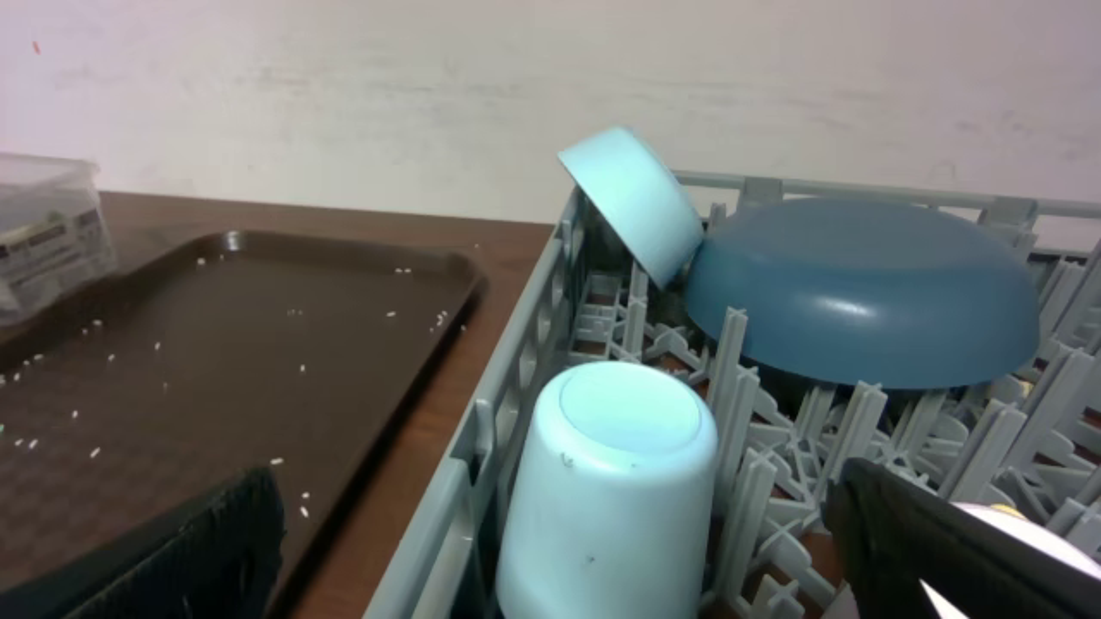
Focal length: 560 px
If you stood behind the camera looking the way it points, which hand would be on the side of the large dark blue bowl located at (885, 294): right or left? Right.
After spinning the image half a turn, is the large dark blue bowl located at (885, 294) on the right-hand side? No.
